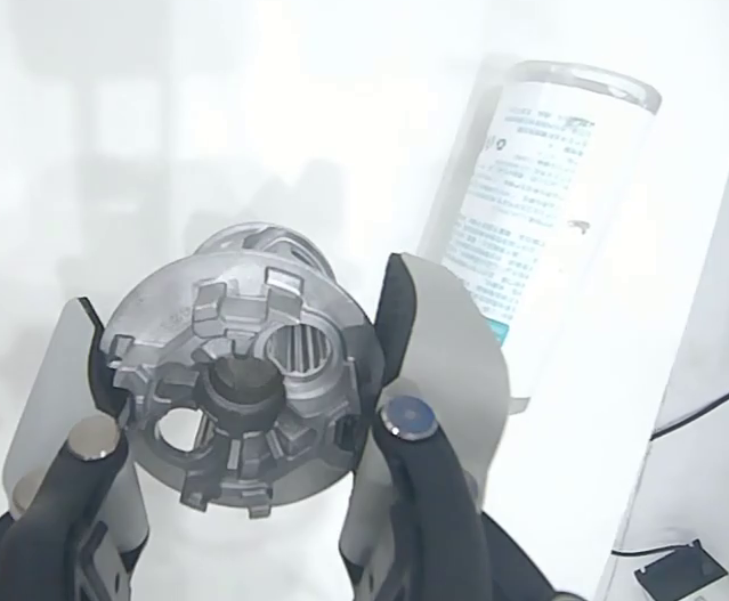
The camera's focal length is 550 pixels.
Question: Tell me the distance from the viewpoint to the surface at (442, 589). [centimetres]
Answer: Its depth is about 7 centimetres.

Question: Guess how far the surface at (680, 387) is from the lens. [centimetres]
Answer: It's about 96 centimetres away.

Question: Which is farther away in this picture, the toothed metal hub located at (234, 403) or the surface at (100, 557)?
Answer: the toothed metal hub located at (234, 403)

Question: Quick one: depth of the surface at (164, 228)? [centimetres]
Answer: About 17 centimetres.

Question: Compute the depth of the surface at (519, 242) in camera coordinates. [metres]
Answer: Maybe 0.15 metres.

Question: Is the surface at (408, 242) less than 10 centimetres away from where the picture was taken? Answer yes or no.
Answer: No

